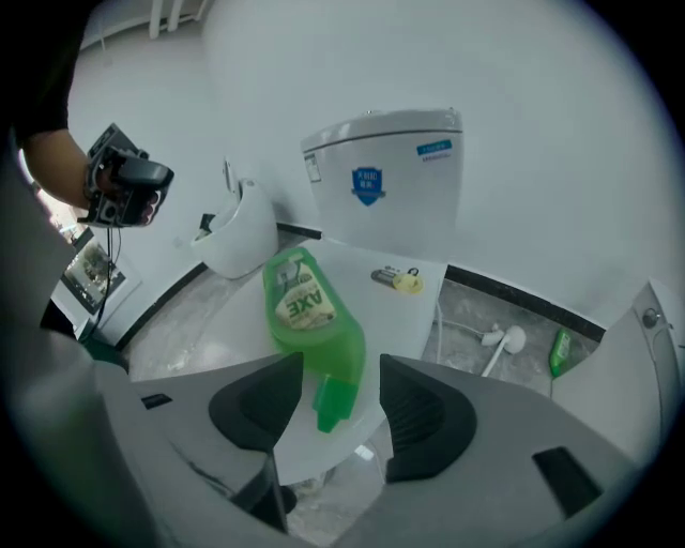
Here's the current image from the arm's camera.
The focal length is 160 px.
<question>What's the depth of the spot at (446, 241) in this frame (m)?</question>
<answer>Roughly 0.335 metres.</answer>
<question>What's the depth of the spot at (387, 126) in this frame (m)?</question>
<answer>Roughly 0.268 metres.</answer>
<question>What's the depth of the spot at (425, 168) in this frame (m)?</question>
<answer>Roughly 0.276 metres.</answer>
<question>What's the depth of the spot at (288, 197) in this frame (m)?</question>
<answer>Roughly 1.396 metres.</answer>
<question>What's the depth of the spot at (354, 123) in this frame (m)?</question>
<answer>Roughly 0.301 metres.</answer>
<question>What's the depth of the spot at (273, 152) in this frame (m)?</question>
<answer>Roughly 1.125 metres.</answer>
